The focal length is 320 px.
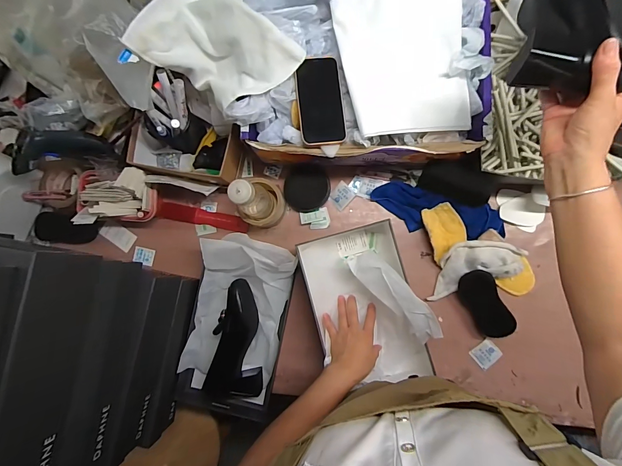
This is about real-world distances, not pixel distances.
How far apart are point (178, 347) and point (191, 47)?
531 mm

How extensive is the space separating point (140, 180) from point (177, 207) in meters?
0.09

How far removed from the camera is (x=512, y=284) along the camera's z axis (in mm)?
627

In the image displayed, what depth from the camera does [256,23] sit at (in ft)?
1.57

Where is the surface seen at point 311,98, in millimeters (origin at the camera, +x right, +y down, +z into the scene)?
(1, -218, 527)

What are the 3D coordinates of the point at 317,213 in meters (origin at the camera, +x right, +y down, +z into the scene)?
(0.013, -0.041, 0.668)

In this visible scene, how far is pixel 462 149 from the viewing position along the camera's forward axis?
0.53 metres

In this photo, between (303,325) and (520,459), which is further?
(303,325)

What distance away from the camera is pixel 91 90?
1.851 ft

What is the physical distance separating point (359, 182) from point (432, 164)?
14.5cm

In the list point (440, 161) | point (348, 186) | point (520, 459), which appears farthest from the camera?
point (348, 186)

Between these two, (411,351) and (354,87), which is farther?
(411,351)

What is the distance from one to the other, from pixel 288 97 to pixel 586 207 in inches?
16.64

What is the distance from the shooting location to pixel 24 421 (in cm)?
32.6

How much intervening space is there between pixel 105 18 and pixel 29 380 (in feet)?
1.59

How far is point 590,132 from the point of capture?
1.124 feet

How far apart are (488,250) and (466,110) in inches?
10.32

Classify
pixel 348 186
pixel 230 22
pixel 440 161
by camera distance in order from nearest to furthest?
pixel 230 22 → pixel 440 161 → pixel 348 186

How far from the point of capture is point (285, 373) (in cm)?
66.0

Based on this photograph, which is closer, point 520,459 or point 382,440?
point 520,459

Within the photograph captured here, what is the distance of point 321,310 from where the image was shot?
0.65 metres

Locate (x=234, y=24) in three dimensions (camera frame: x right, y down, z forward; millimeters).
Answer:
(-117, -319, 495)

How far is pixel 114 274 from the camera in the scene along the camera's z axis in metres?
0.42
